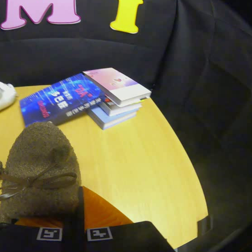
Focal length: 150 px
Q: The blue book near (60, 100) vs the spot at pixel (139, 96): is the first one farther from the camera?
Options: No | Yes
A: No
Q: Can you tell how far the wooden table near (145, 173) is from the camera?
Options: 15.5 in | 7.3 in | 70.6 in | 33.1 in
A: 15.5 in
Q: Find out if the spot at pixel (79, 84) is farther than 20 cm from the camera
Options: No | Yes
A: Yes
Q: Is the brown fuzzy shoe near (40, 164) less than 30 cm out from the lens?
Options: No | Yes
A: Yes
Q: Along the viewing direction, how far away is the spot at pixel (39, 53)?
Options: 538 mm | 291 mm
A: 538 mm
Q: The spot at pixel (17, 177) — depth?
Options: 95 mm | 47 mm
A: 95 mm
